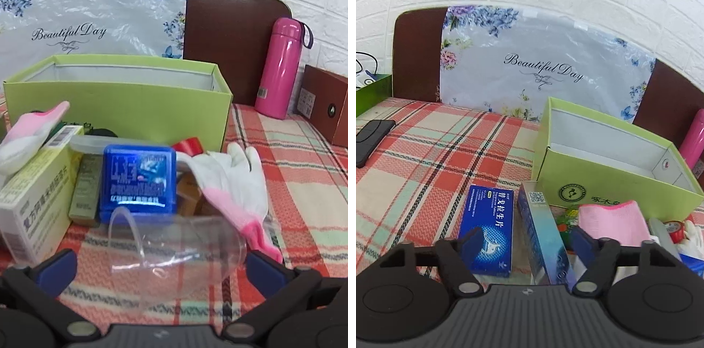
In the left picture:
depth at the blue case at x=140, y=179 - 7.5 inches
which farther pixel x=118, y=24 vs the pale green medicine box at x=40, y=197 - Pixel x=118, y=24
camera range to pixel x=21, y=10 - 17.4 inches
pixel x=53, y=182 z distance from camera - 7.1 inches
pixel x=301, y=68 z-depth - 20.2 inches
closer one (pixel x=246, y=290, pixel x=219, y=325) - Pixel x=219, y=325
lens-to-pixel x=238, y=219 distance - 6.8 inches
